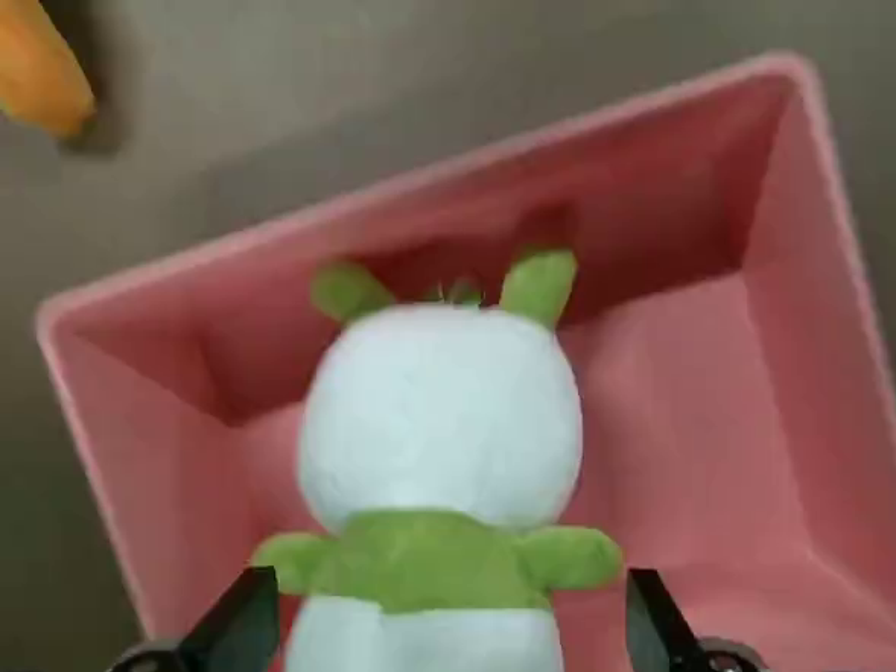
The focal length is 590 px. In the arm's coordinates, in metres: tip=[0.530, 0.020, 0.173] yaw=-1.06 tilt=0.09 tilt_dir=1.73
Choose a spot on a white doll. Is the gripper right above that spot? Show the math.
White doll: at (441, 447)
Going straight down, the gripper lands at: (476, 513)
Error right in the picture ≈ -0.012 m
Error up in the picture ≈ 0.021 m
Picture right, in the arm's axes = (cos(yaw), sin(yaw)) = (cos(-1.06), sin(-1.06)) = (0.489, -0.872)
Picture up, in the arm's axes = (-sin(yaw), cos(yaw)) = (0.872, 0.489)
Move = error right × picture right + error up × picture up = -0.012 × (0.489, -0.872) + 0.021 × (0.872, 0.489) = (0.012, 0.021) m
Goal = tip + move = (0.530, 0.020) + (0.012, 0.021) = (0.542, 0.041) m
Length of the move = √(0.012² + 0.021²) = 0.024 m
Lined up (within 0.02 m)? 0.024 ≥ 0.02, so no
